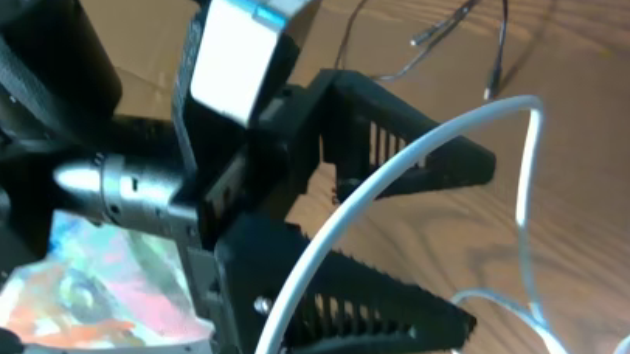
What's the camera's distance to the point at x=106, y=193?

21.2 centimetres

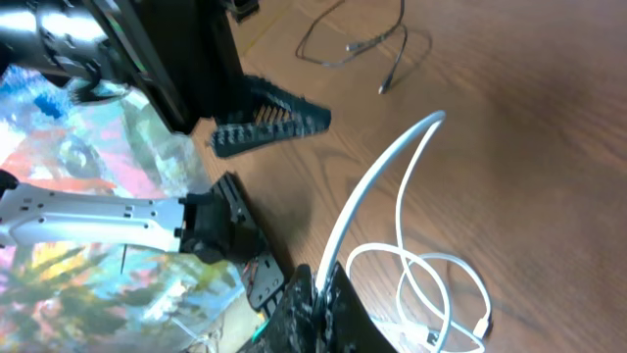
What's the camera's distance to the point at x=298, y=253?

51.4 centimetres

